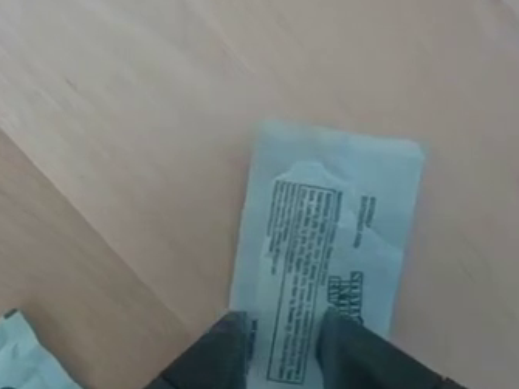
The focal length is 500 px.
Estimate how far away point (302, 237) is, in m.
0.10
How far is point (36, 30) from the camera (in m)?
0.10
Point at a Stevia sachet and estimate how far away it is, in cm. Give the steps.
Pixel: (329, 265)
Edge pixels: (235, 260), (398, 289)
Size in pixels = sqrt((398 - 235)**2 + (289 - 260)**2) = 166 px
Real size ~ 3.5 cm
Distance from the camera = focal length * real size / size in pixels = 500 * 3.5 / 166 = 10.5 cm
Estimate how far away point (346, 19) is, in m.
0.10
